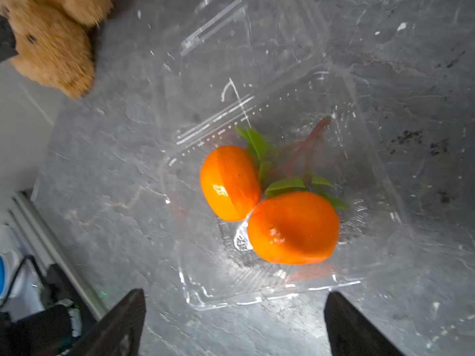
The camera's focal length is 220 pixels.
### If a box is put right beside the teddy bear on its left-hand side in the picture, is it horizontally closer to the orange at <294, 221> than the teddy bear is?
No

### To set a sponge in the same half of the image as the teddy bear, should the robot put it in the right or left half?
Left

